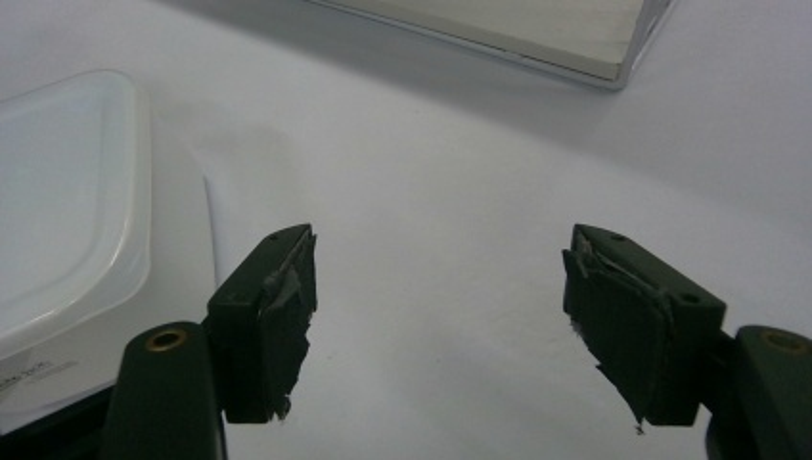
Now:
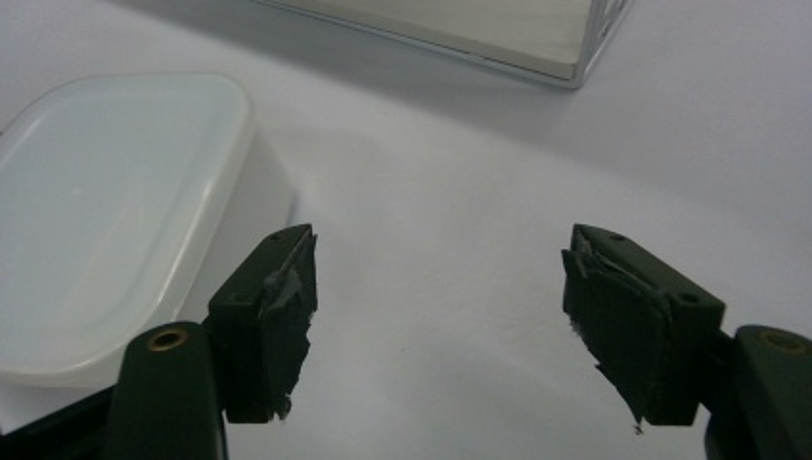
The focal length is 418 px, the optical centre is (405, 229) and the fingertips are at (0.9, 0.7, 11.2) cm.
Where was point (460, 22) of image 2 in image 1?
[496, 17]
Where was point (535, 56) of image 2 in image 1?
[576, 54]
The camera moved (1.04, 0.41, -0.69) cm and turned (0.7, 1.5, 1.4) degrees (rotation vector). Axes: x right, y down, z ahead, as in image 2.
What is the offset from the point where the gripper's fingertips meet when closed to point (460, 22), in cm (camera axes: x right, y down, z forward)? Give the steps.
Same point in image 1: (496, 17)
Lens distortion: small
Corrected for the turn = (496, 17) rotated by (-0.7, -1.5, -1.4) degrees = (479, 22)
Disparity in x = 479 − 460 = 19 px
Pixels from centre = 479 − 405 = 74 px
Depth = (focal length × move right − pixels from centre × move ahead) ÷ disparity = (418 × 1.04 − 74 × (-0.69)) ÷ 19 = (434.72 − (-51.06)) ÷ 19 = 485.78 ÷ 19 = 25.6 cm
Right of the camera = (x − centre x) × depth ÷ focal length = (460 − 405) × 25.6 ÷ 418 = 3.4 cm
Down from the camera = (y − centre y) × depth ÷ focal length = (22 − 229) × 25.6 ÷ 418 = -12.7 cm
From the fingertips = (right, down, depth) − fingertips = (3.4, -12.7, 25.6) − (0.9, 0.7, 11.2) = (2.5, -13.4, 14.4) cm
If I closed now, would that point be between the fingertips? no
